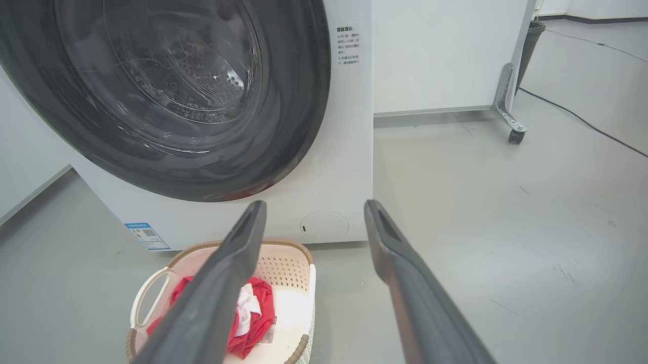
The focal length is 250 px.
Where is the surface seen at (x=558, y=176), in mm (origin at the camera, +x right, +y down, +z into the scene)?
(713, -80, 738)

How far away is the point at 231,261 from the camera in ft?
0.251

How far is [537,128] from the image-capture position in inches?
38.03

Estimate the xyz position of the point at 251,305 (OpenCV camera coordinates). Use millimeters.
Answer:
(-137, 193, 469)

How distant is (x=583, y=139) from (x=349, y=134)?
39.61 inches

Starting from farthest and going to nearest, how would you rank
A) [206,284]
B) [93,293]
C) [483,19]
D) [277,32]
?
[483,19]
[93,293]
[277,32]
[206,284]

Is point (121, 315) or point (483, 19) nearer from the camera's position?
point (121, 315)

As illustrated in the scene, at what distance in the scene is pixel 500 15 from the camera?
772 millimetres

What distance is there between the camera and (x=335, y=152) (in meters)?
0.447

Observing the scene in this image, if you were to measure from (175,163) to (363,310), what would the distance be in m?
0.460

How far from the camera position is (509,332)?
17.53 inches

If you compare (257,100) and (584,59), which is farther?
(584,59)

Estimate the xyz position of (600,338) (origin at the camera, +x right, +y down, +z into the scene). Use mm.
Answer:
(490, 243, 412)

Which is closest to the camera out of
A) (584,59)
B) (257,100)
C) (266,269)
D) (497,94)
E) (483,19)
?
(257,100)

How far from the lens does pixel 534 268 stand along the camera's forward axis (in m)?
0.532

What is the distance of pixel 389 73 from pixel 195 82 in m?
0.713

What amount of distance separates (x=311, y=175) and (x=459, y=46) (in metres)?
0.776

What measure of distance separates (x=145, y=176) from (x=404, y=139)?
0.900m

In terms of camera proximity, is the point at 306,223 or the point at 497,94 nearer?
the point at 306,223

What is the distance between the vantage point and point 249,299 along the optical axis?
0.470 metres

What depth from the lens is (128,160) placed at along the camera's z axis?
1.458 ft

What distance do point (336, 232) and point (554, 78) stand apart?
160.2 centimetres

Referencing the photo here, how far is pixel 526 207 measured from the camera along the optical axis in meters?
0.665
